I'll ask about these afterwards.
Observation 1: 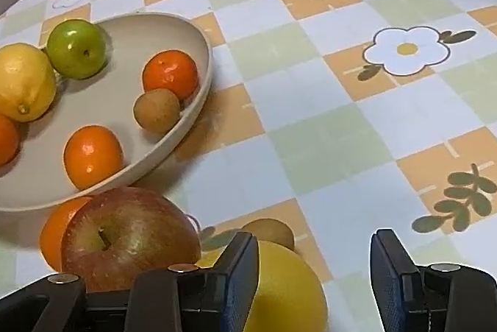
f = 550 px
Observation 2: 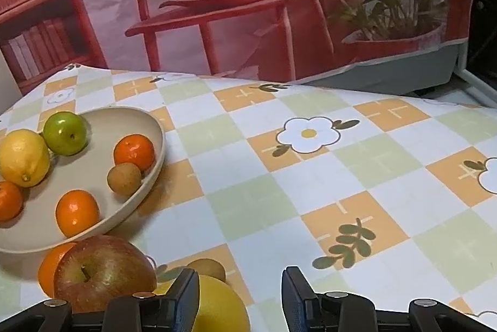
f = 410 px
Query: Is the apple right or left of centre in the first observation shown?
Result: left
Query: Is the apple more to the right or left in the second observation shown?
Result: left
